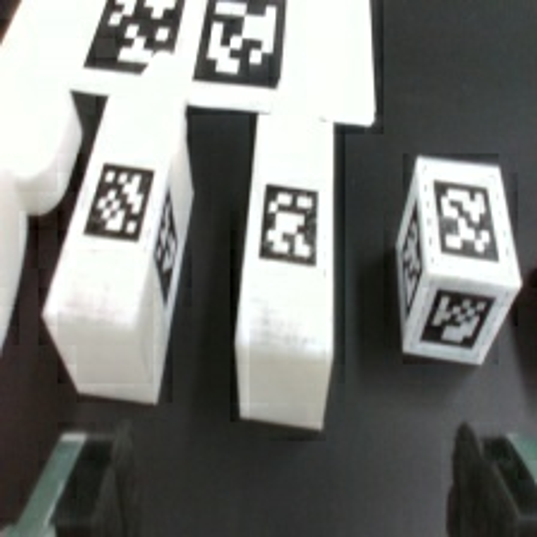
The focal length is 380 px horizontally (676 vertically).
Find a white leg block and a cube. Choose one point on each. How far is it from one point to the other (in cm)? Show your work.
White leg block: pixel (284, 339), depth ≈ 11.7 cm
Cube: pixel (456, 267), depth ≈ 12.8 cm
Gap in the image plane ≈ 6.0 cm
Depth gap = 12.8 - 11.7 = 1.1 cm
Distance = sqrt(gap in the image plane^2 + depth gap^2) = sqrt(6.0^2 + 1.1^2) = 6.1 cm
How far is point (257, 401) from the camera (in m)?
0.13
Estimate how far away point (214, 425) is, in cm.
14.0
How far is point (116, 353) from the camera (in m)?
0.13
